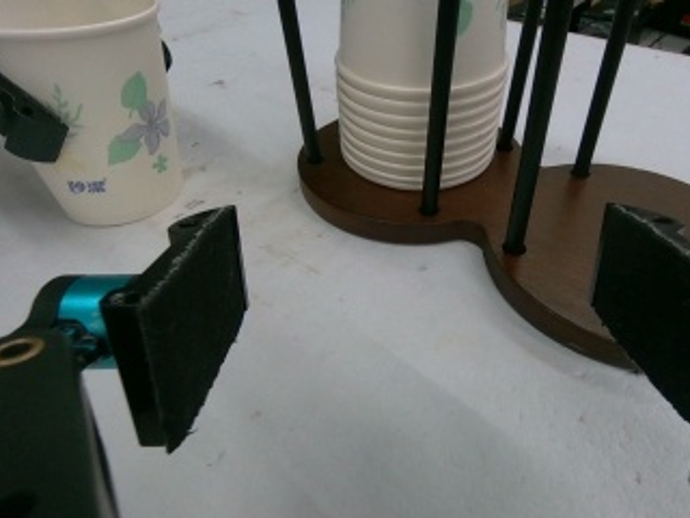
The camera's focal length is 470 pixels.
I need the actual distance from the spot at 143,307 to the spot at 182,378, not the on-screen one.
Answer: ~16 mm
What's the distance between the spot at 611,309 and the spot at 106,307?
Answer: ~94 mm
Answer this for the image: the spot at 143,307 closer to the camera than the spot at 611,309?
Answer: yes
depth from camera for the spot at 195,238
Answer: ~86 mm
